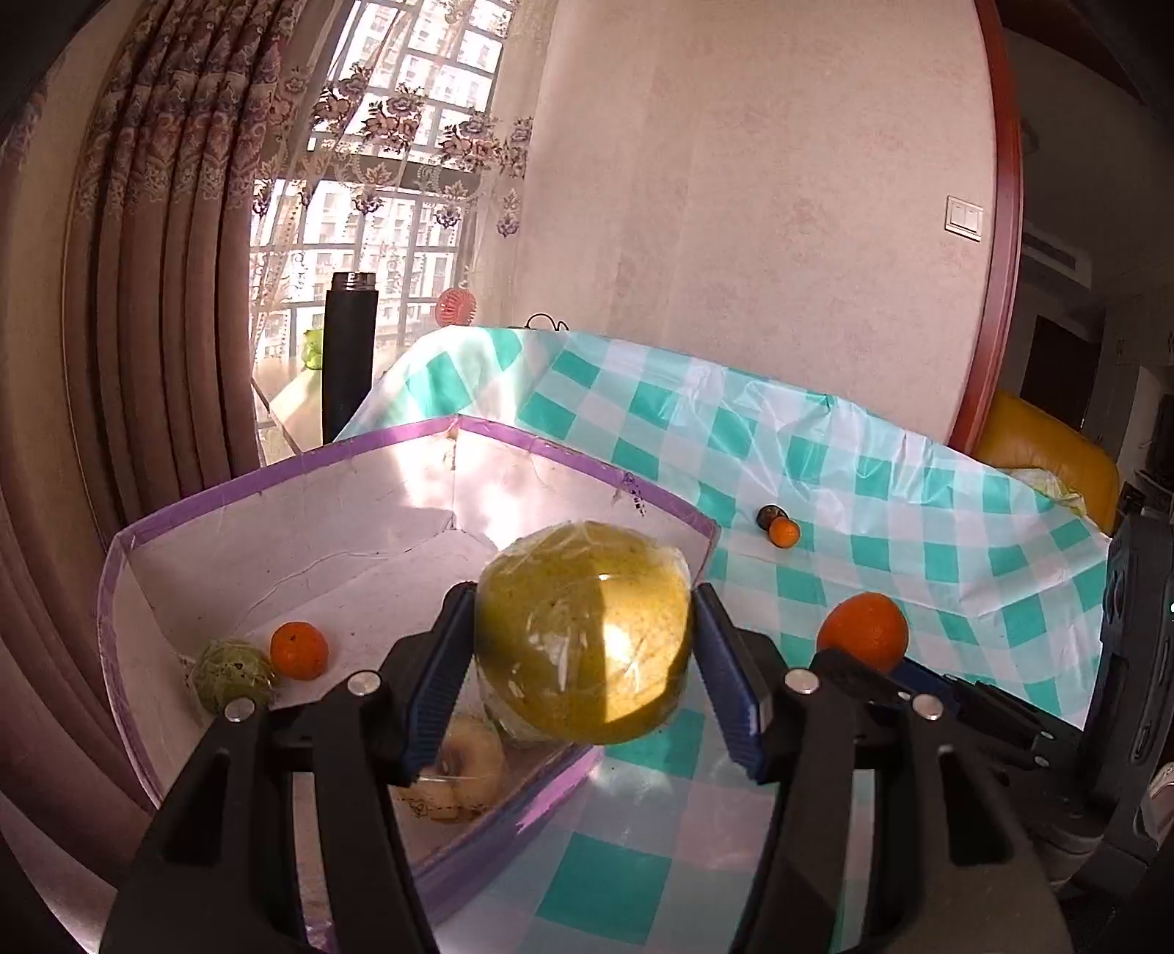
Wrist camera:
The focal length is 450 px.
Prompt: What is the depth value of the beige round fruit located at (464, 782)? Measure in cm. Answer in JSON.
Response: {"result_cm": 17.8}

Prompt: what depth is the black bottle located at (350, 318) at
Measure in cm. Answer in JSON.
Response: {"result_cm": 43.7}

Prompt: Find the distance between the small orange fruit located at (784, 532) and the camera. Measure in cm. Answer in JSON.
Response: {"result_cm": 48.5}

